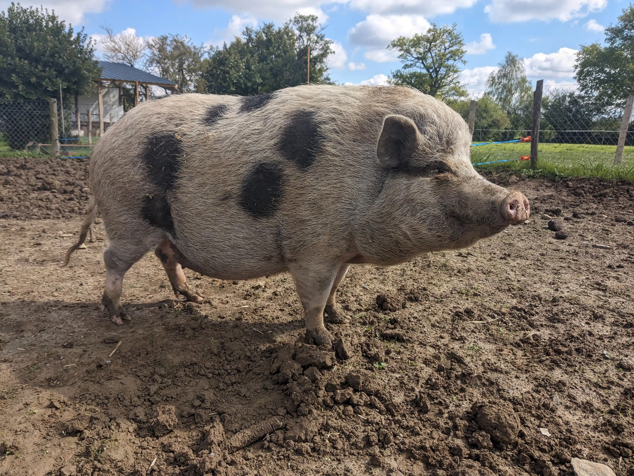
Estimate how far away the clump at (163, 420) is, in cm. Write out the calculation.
Endpoints: (162, 405), (162, 436)
Actual size ≈ 5.4 cm
Apparent size = 436 − 405 = 31 px
Focal length ≈ 490 px
Depth = focal length × actual size / apparent size = 490 × 5.4 / 31 = 85.4 cm
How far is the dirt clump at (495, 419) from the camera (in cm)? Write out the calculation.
Endpoints: (475, 421), (520, 421)
Actual size ≈ 7.6 cm
Apparent size = 520 − 475 = 45 px
Depth = focal length × actual size / apparent size = 490 × 7.6 / 45 = 82.8 cm
